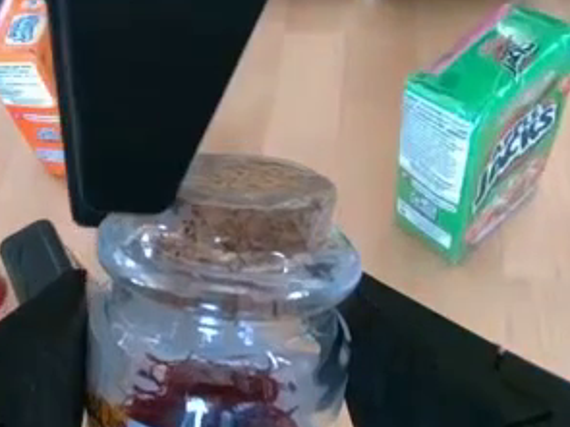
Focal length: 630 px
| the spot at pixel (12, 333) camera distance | 0.075 m |
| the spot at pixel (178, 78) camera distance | 0.076 m |
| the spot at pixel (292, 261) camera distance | 0.082 m |
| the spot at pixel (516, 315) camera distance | 0.360 m |
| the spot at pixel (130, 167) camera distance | 0.077 m |
